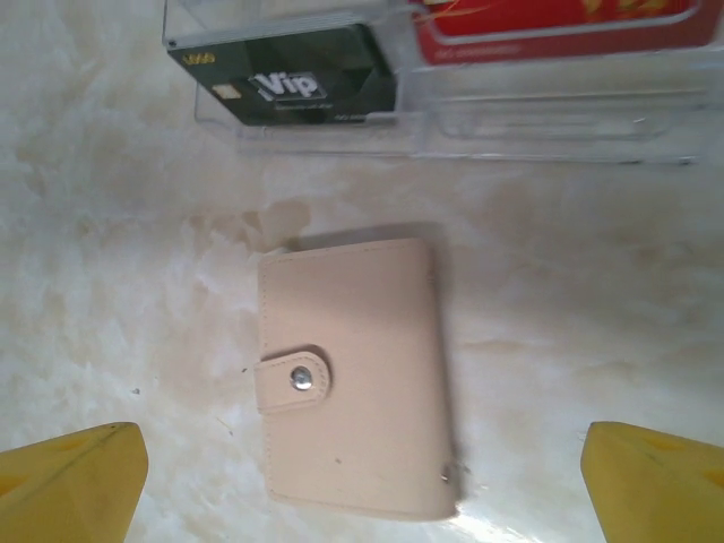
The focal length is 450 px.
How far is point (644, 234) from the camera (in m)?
0.15
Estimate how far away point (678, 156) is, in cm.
14.7
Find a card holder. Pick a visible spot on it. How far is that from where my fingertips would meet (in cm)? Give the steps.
Where the fingertips would meet: at (365, 444), depth ≈ 9.3 cm
Card holder: at (351, 379), depth ≈ 17.2 cm
Ahead = object depth - fingertip depth = 17.2 - 9.3 = 7.9 cm
Right of the fingertips ≈ -0.5 cm
Down from the fingertips ≈ 0.4 cm
Total distance = sqrt(ahead^2 + right^2 + down^2) = sqrt(7.9^2 + (-0.5)^2 + 0.4^2) = 7.9 cm
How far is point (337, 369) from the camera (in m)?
0.17
